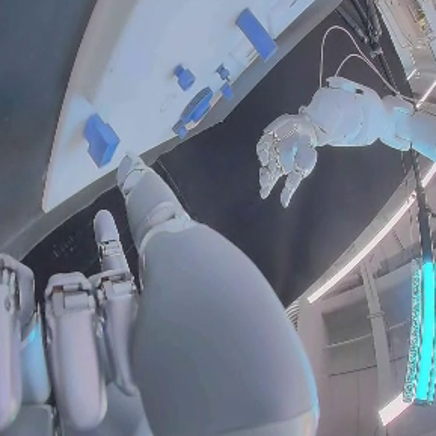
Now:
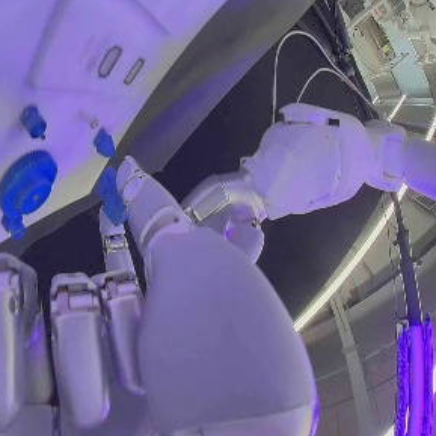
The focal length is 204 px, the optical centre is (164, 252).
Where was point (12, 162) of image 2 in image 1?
[194, 95]
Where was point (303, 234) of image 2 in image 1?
[338, 191]
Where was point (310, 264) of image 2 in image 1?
[342, 220]
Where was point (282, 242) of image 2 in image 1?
[319, 196]
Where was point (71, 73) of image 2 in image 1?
[238, 57]
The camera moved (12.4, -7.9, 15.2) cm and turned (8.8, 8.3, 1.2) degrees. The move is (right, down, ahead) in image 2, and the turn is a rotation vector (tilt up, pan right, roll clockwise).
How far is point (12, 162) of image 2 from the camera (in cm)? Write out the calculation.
In image 1: (194, 95)
Lens distortion: too large to triangulate
Depth ≈ 13.4 cm
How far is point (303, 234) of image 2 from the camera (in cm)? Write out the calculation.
In image 1: (338, 191)
Lens distortion: too large to triangulate
Depth ≈ 101.4 cm
